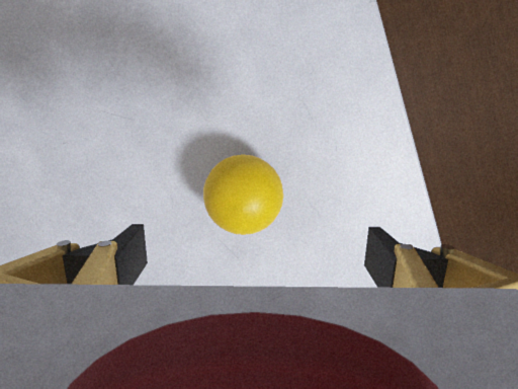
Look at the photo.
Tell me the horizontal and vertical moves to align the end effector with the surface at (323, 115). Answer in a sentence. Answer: Slide 0.06 m to the right and 0.05 m up.
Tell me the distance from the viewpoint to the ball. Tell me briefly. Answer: About 0.24 m from the camera.
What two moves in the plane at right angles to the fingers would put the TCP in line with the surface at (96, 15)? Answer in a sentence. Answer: Correction is 0.13 m to the left and 0.12 m up.
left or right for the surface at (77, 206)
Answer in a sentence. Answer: It's left for the surface at (77, 206).
